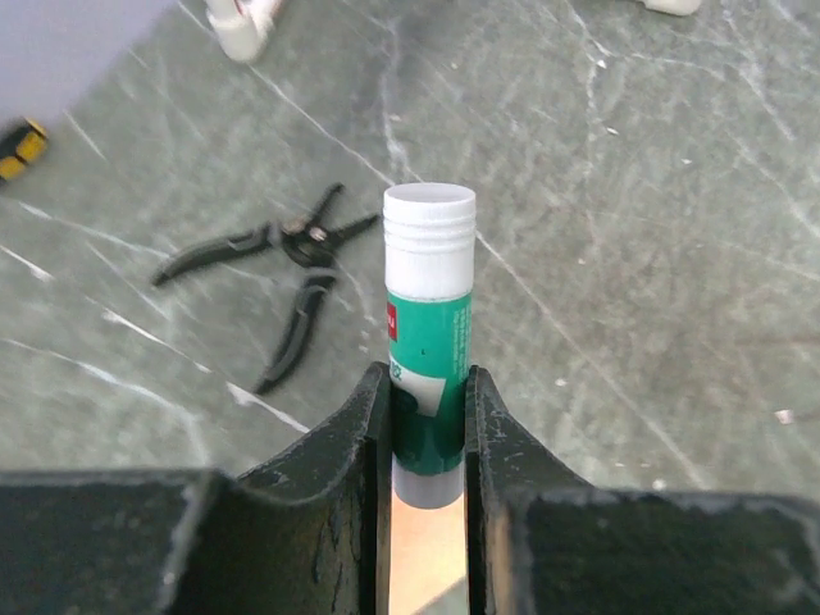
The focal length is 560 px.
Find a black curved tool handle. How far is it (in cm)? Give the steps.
Position in the image: (319, 281)
Edges: (271, 390), (326, 269)
Size in pixels = √((326 − 271)² + (390 − 269)²) = 133 px
Physical size ≈ 9.7 cm
Depth = focal length × physical size ÷ size in pixels = 560 × 9.7 ÷ 133 = 40.8 cm
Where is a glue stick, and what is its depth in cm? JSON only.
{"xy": [428, 210], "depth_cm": 10.0}
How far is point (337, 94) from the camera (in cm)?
48.8
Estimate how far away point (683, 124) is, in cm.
48.0
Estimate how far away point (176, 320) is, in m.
0.413
